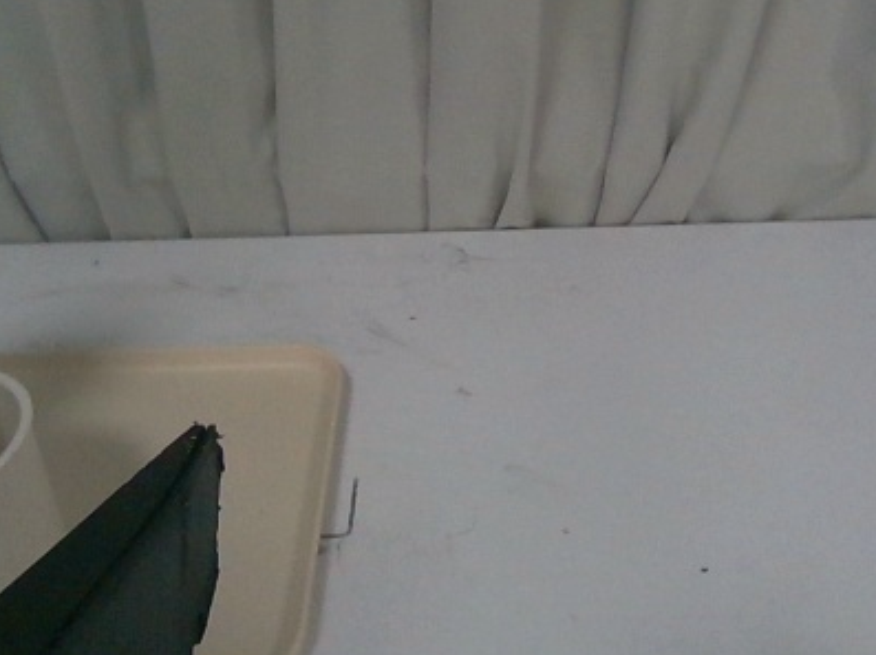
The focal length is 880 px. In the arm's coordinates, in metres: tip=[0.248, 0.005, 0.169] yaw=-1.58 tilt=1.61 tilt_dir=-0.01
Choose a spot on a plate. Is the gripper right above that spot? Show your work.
Plate: pixel (263, 446)
Where the gripper would land: below the picture
Error right in the picture ≈ -0.124 m
Error up in the picture ≈ 0.279 m
Picture right, in the arm's axes = (cos(yaw), sin(yaw)) = (cos(-1.58), sin(-1.58)) = (-0.009, -1.000)
Picture up, in the arm's axes = (-sin(yaw), cos(yaw)) = (1.000, -0.009)
Move = error right × picture right + error up × picture up = -0.124 × (-0.009, -1.000) + 0.279 × (1.000, -0.009) = (0.280, 0.121) m
Target = tip + move = (0.248, 0.005) + (0.280, 0.121) = (0.528, 0.126) m
Length of the move = √(0.280² + 0.121²) = 0.305 m
Lined up (within 0.02 m)? 0.305 ≥ 0.02, so no
